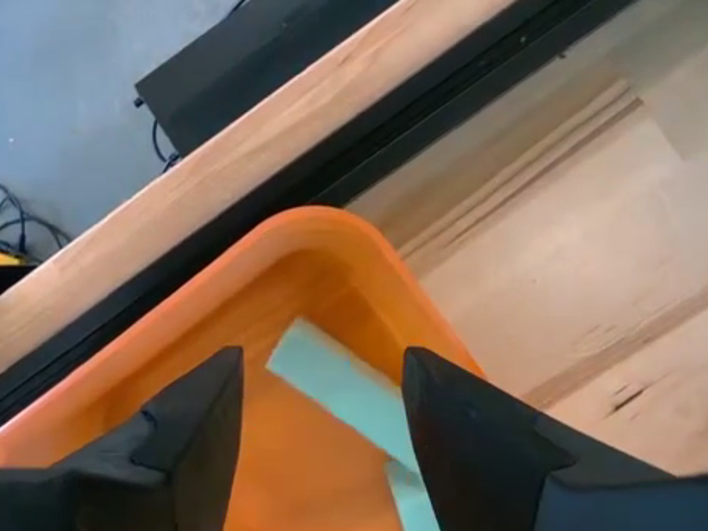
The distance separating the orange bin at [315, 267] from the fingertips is 7 centimetres.
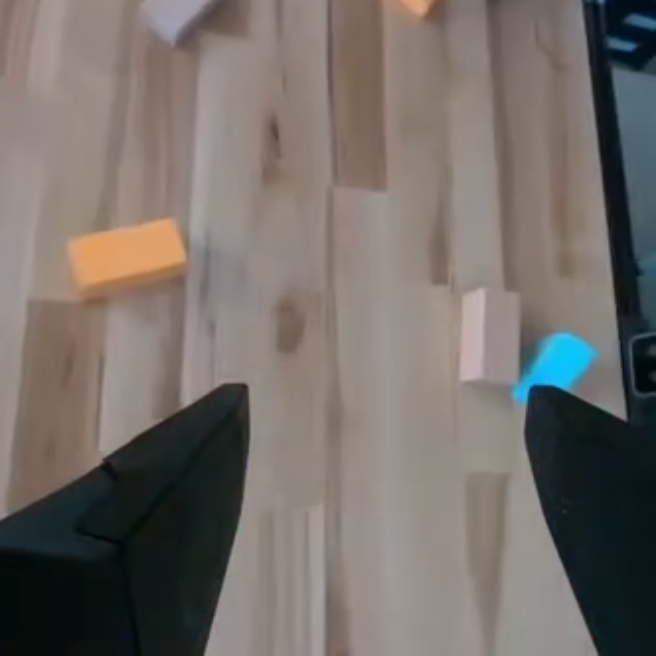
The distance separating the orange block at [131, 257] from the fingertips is 28 centimetres.
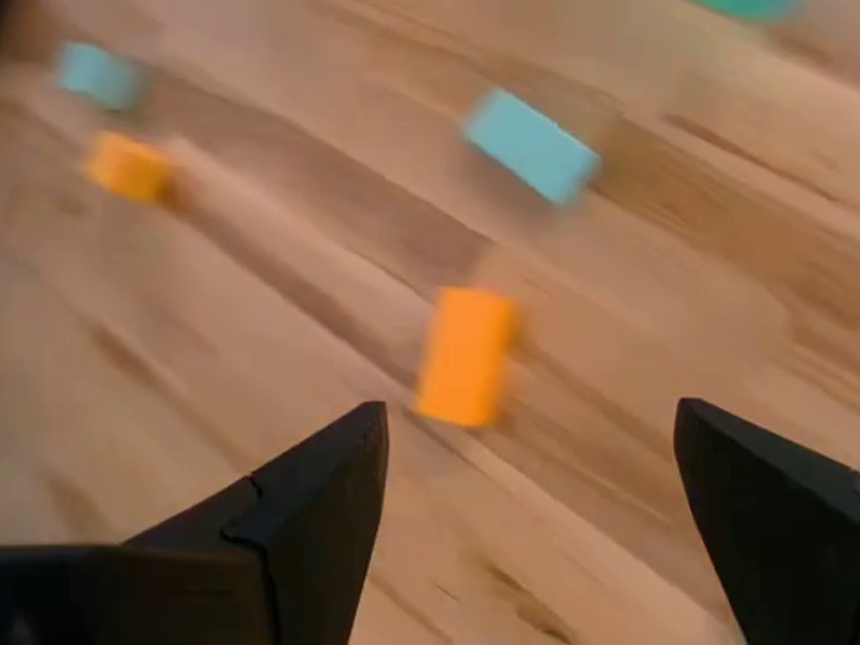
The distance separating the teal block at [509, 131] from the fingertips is 21 centimetres.
